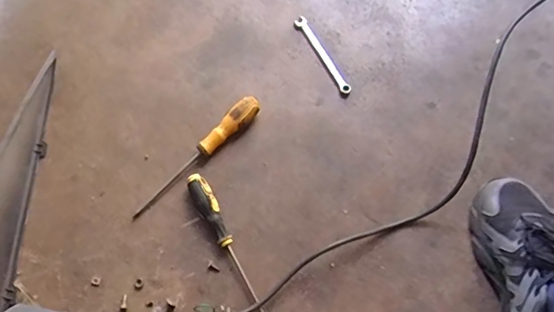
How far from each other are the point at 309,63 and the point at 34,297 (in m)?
0.545

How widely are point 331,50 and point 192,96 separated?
0.790 feet

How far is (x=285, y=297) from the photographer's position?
0.633m

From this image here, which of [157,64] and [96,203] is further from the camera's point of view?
[157,64]

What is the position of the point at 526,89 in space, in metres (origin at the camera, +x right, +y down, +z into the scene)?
(0.396, -0.106, 0.774)

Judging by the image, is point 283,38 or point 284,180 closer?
point 284,180

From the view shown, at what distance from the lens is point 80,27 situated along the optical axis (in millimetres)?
782

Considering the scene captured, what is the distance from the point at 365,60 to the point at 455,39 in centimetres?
16.3

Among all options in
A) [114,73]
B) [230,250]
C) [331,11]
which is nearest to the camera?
[230,250]

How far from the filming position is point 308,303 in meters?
0.629

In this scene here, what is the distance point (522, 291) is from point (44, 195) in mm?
655

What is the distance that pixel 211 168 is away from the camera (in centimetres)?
68.8

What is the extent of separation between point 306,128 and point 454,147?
22.9cm

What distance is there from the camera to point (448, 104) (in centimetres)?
75.9

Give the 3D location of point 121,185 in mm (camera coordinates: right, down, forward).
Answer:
(-232, 43, 672)

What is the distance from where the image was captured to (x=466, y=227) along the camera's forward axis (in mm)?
682

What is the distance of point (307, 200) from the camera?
0.678m

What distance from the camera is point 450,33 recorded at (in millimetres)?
813

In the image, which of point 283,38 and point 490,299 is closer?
point 490,299

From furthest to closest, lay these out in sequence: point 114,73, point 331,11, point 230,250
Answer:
point 331,11 → point 114,73 → point 230,250

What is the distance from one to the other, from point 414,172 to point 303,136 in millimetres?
174

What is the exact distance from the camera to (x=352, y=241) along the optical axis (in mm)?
660

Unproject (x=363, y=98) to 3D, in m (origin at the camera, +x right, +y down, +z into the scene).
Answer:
(0.138, -0.092, 0.755)
